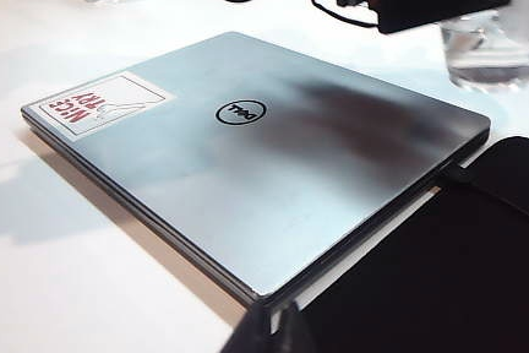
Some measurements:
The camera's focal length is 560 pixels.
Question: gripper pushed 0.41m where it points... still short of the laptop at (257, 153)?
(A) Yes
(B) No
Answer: (B)

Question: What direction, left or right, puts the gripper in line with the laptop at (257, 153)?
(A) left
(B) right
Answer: (A)

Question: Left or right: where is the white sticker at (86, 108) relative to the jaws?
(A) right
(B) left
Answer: (B)

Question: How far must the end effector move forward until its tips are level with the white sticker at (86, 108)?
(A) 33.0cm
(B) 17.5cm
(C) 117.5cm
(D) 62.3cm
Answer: (A)

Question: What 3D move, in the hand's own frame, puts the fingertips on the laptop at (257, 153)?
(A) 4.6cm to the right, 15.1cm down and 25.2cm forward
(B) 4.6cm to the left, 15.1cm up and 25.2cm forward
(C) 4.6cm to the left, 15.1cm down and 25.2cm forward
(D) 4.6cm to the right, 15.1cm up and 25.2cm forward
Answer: (C)

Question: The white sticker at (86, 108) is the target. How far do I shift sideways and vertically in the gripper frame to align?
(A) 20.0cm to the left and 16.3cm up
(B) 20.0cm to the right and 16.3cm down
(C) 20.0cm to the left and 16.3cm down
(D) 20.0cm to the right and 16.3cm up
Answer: (C)

